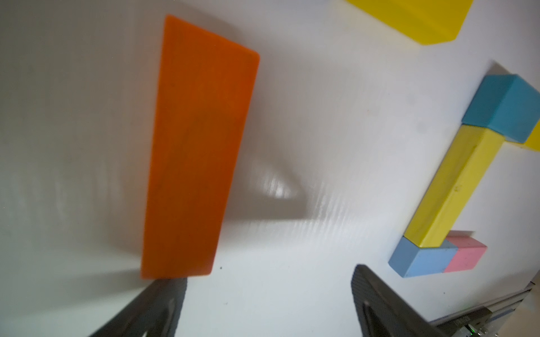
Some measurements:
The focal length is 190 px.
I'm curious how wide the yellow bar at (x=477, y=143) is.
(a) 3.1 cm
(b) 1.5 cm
a
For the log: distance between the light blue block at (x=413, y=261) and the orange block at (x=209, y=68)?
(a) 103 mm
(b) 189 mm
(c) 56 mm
b
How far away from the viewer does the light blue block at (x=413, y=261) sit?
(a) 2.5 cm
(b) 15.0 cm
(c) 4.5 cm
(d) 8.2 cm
b
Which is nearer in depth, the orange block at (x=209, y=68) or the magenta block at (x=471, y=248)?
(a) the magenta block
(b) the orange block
b
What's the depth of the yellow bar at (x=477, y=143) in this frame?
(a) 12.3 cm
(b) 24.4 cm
a
